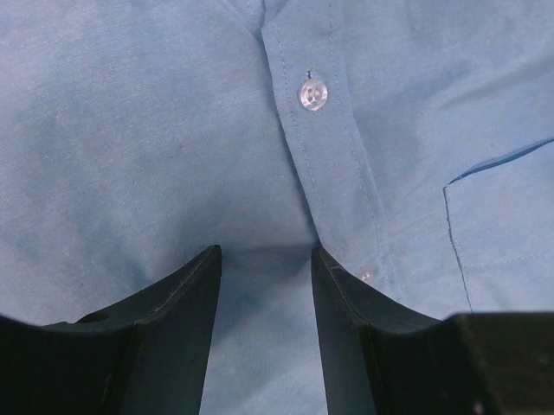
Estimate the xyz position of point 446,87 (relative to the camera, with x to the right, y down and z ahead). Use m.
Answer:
(0.071, -0.052, 0.142)

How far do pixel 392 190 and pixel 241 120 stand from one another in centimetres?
7.3

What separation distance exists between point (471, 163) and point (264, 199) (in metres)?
0.099

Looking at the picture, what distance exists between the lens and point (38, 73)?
0.119 m

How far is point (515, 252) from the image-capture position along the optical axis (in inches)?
6.64

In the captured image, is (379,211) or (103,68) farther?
(379,211)

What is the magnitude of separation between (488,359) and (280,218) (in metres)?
0.116

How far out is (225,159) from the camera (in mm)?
137

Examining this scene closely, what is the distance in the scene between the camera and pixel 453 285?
167 mm

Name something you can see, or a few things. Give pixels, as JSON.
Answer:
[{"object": "clear button", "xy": [312, 93]}]

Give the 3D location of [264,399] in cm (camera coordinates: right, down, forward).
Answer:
(-0.8, 9.7, 17.4)

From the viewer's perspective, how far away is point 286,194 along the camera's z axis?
14.2 centimetres

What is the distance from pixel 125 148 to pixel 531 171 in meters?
0.182

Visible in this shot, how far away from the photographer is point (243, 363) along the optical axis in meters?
0.169

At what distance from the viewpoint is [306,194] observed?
0.465ft

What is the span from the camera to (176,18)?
121 millimetres

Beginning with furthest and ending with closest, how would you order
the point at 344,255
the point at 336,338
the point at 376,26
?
the point at 344,255 → the point at 376,26 → the point at 336,338

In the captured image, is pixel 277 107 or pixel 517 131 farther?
pixel 517 131
